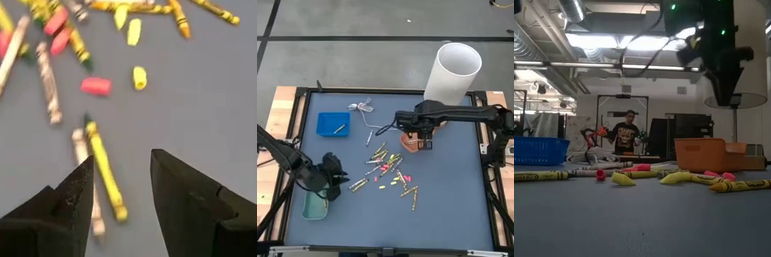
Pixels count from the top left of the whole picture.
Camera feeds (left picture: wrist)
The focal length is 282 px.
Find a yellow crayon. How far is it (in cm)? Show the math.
Location: (104, 169)
Edges: (87, 115), (123, 222)
Span in pixels = √((123 − 87)² + (222 − 115)²) = 113 px
True span ≈ 9.0 cm
Depth = focal length × true span / span in pixels = 282 × 9.0 / 113 = 22.5 cm
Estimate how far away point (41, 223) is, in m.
0.04
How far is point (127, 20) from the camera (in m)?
0.30
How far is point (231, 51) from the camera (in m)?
0.31
